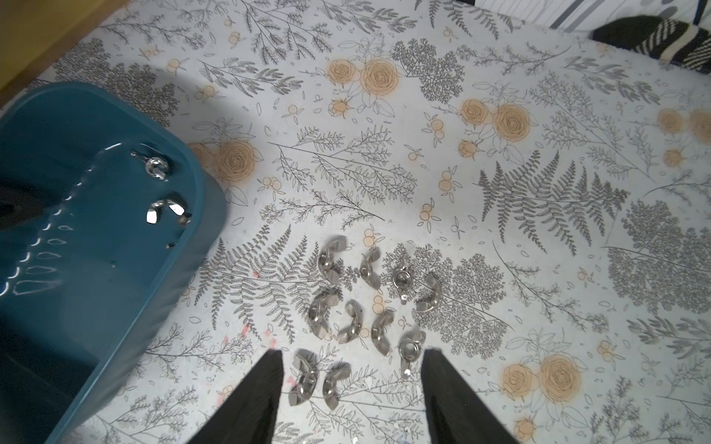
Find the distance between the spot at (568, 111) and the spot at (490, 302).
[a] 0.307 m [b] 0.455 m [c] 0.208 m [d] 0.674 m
c

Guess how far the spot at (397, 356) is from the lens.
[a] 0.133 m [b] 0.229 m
b

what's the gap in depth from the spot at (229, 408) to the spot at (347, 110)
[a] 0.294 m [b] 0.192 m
b

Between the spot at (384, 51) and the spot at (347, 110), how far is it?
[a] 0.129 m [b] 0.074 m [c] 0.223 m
b

